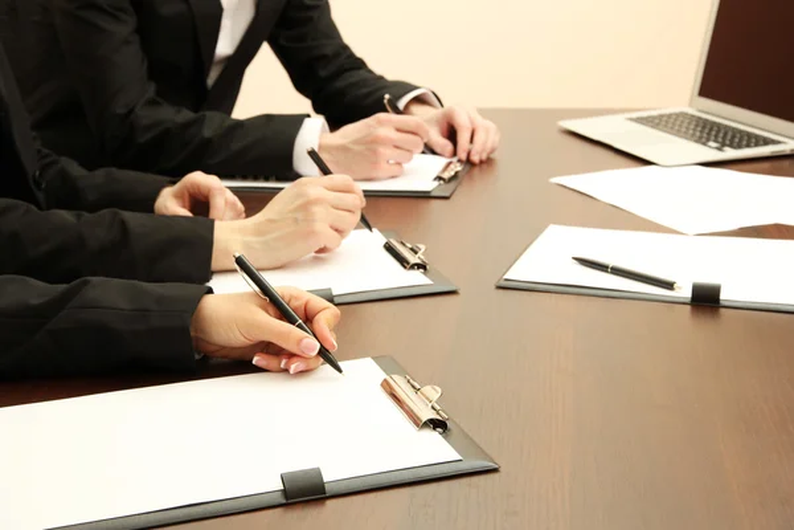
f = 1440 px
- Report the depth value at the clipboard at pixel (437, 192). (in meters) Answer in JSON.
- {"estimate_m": 1.56}
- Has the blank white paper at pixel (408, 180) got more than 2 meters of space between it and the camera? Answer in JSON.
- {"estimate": false}
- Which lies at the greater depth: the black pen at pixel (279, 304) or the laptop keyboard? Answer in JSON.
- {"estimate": "laptop keyboard"}
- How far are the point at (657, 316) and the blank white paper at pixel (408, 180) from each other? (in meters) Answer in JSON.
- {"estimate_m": 0.44}
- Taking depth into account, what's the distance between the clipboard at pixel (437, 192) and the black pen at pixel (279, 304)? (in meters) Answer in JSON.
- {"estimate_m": 0.44}
